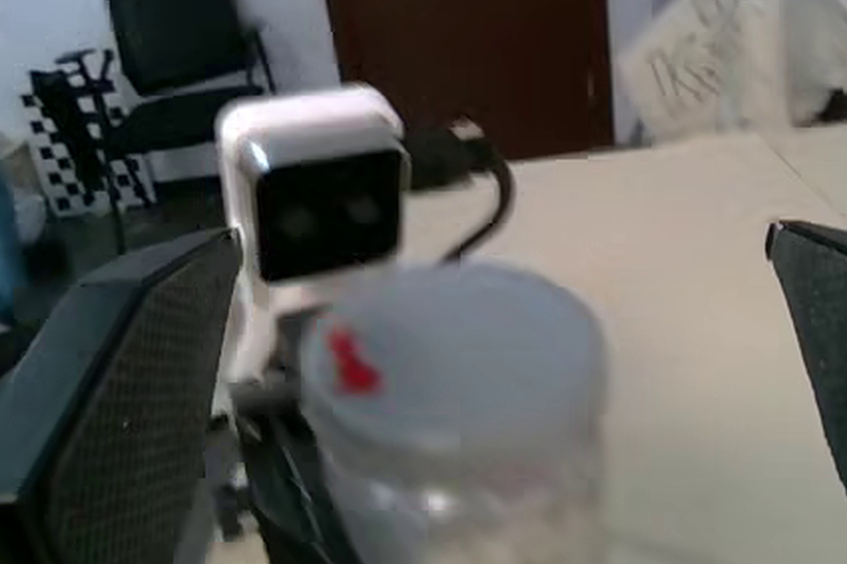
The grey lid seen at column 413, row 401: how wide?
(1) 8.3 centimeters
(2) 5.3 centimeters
(2)
